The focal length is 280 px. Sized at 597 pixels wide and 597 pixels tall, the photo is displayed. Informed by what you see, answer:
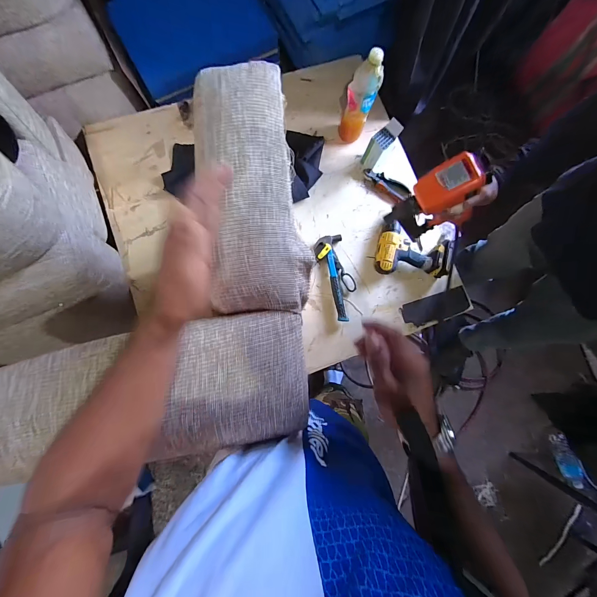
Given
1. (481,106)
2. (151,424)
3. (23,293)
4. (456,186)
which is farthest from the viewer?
(481,106)

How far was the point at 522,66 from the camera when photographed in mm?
1303

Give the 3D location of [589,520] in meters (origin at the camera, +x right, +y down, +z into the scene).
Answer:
(1.184, 0.904, 1.145)

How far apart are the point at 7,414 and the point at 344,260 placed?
0.78 metres

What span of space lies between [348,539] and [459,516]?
142mm

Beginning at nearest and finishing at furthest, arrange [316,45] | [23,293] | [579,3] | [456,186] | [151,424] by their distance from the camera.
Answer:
[151,424], [456,186], [23,293], [316,45], [579,3]

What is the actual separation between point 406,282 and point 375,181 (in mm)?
340

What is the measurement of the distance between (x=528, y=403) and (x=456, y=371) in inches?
12.24

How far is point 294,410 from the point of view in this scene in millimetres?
373

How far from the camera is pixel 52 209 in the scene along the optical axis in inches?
22.73

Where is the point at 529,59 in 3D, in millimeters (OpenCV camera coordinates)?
(1046, -1081, 1275)

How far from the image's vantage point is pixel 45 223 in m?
0.54

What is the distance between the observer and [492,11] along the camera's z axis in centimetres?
81.2

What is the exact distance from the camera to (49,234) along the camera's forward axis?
0.55 meters

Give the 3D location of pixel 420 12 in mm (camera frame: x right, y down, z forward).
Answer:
(304, -712, 701)

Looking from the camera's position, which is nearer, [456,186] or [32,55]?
[456,186]

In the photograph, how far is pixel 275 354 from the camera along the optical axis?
36.7 cm

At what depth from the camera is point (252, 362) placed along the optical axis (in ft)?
1.19

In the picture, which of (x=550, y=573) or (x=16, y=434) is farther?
(x=550, y=573)

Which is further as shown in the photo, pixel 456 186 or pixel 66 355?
pixel 456 186

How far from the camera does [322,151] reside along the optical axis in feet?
2.99

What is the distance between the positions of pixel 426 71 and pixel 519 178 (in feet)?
1.34

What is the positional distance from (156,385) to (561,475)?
1.67 metres
